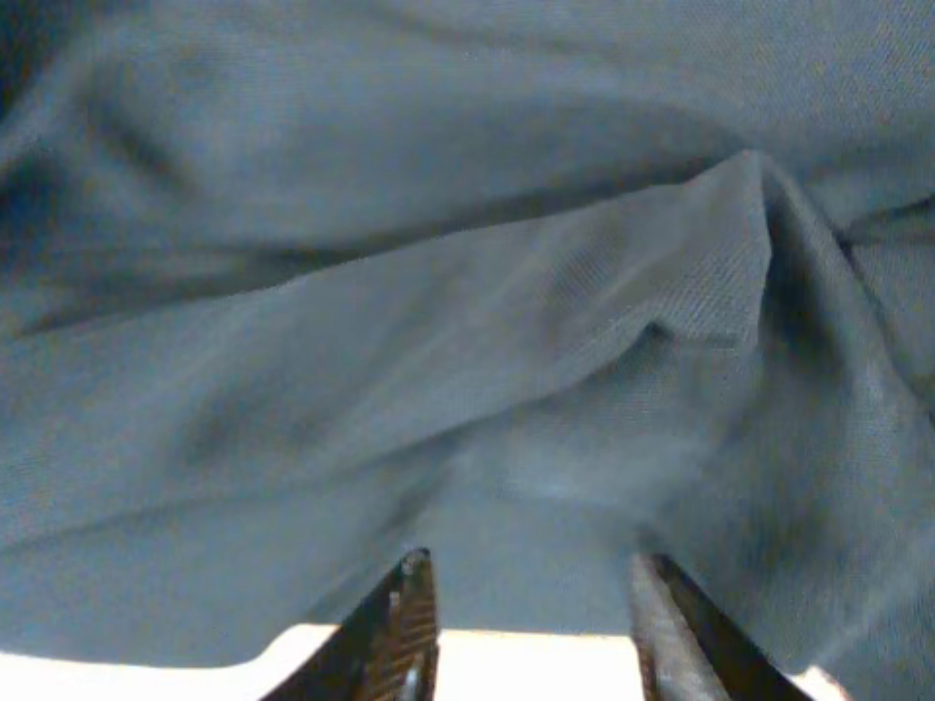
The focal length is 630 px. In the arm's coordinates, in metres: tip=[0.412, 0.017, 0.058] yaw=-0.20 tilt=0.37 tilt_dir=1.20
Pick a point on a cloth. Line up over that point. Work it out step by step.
Cloth: at (441, 283)
Where the gripper would land: (534, 478)
Gap right in the picture ≈ -0.022 m
Gap up in the picture ≈ 0.047 m
Picture right, in the arm's axes = (cos(yaw), sin(yaw)) = (cos(-0.20), sin(-0.20)) = (0.980, -0.199)
Picture up, in the arm's axes = (-sin(yaw), cos(yaw)) = (0.199, 0.980)
Move = gap right × picture right + gap up × picture up = -0.022 × (0.980, -0.199) + 0.047 × (0.199, 0.980) = (-0.012, 0.050) m
Target = tip + move = (0.412, 0.017) + (-0.012, 0.050) = (0.400, 0.067) m
Distance to move = √((-0.012)² + 0.050²) = 0.051 m
Lined up already (within 0.02 m)? 0.051 ≥ 0.02, so no
